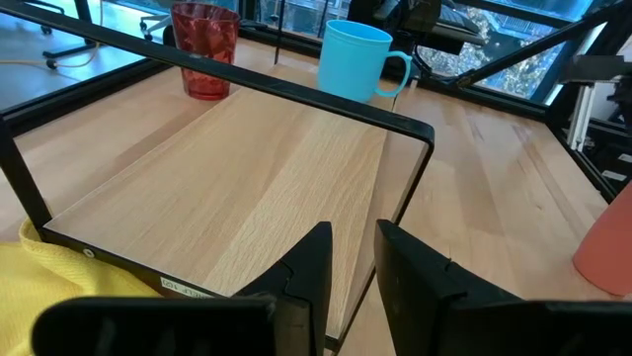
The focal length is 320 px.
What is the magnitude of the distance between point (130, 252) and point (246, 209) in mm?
83

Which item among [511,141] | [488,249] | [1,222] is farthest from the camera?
[511,141]

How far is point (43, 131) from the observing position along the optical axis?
0.339 m

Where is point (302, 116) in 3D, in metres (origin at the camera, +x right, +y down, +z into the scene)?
(-0.020, -0.082, 0.400)

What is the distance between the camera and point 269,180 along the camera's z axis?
283mm

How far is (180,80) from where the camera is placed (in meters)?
0.501

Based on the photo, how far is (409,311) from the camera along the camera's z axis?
72 mm

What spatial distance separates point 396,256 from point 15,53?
2910 mm

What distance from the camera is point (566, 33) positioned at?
0.568m

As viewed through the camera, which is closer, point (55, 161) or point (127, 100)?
point (55, 161)

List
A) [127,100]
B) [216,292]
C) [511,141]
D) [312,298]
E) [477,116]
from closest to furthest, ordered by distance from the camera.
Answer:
[312,298] → [216,292] → [127,100] → [511,141] → [477,116]

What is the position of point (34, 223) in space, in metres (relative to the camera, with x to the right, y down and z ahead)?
(-0.181, 0.027, 0.201)

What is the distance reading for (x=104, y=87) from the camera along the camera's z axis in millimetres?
423

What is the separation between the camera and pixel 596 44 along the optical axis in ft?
1.878

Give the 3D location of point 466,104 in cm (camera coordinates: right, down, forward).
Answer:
(31.5, -16.5, 67.7)

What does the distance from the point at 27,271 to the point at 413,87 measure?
68.1cm

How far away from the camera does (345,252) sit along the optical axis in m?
0.233

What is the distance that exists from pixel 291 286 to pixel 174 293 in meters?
0.161

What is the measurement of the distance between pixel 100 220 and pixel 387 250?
0.687ft

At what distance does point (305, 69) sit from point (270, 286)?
60.9 cm

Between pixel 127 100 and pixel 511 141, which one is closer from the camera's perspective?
pixel 127 100

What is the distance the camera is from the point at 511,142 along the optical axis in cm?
56.1

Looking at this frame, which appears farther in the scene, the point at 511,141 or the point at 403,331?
the point at 511,141
